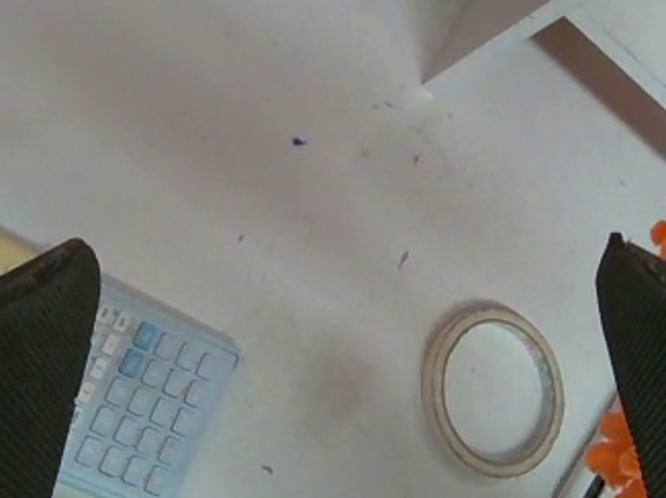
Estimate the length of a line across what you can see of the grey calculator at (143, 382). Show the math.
Physical size: about 8.1 cm
Edge pixels: (96, 495), (173, 313)
Size in the image = sqrt((173 - 96)^2 + (495 - 313)^2) = 198 px
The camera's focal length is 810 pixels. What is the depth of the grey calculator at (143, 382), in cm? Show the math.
Distance from the camera = focal length * physical size / size in the image = 810 * 8.1 / 198 = 33.1 cm
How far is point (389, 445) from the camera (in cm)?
41.3
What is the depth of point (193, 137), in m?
0.41
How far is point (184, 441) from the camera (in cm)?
35.4
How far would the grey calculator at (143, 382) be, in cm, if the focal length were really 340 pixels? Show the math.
Distance from the camera = focal length * physical size / size in the image = 340 * 8.1 / 198 = 13.9 cm
